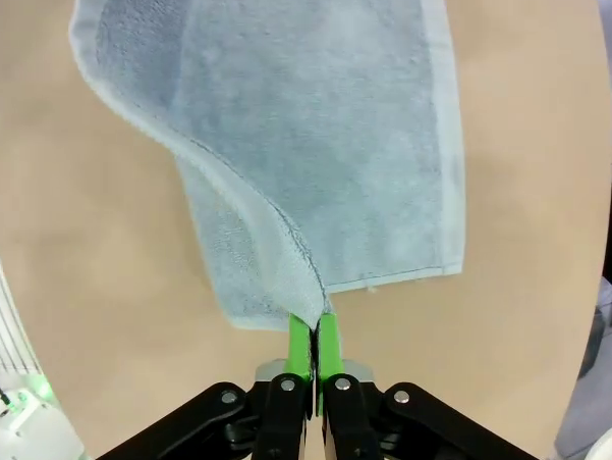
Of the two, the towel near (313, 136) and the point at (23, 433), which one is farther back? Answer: point at (23, 433)
